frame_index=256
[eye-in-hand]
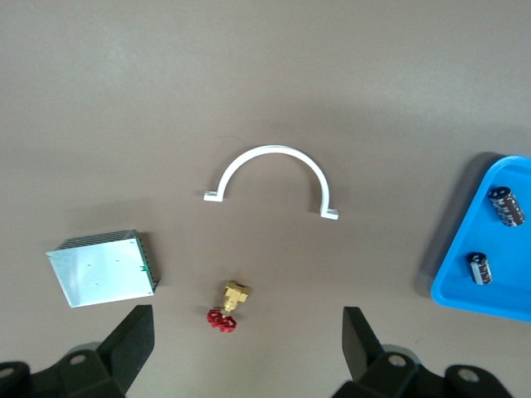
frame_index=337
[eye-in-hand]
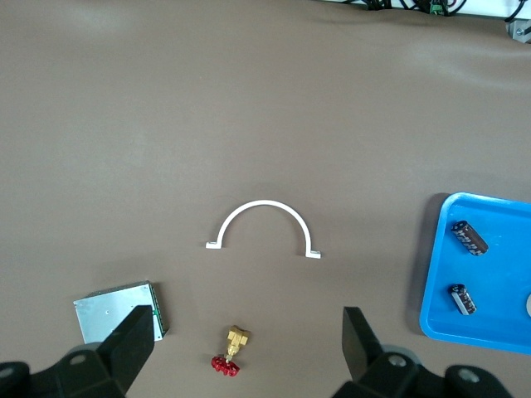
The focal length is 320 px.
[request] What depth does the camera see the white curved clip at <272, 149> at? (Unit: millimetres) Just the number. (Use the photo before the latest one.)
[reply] 442
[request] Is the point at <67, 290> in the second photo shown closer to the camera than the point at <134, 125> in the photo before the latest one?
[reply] No
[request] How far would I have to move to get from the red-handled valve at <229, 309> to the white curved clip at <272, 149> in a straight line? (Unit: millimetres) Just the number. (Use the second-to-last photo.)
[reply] 266
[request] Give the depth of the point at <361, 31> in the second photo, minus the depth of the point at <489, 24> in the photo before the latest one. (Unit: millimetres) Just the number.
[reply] 141
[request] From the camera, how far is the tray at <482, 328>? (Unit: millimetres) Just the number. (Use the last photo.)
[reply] 586
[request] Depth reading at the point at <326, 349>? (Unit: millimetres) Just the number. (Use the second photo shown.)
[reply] 588
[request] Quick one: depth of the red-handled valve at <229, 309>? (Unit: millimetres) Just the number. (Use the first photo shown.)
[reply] 520
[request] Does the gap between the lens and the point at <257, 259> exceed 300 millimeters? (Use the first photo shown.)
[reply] Yes
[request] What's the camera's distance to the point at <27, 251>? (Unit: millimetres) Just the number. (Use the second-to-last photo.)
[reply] 492
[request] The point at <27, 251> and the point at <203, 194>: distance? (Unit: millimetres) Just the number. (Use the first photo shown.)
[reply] 289
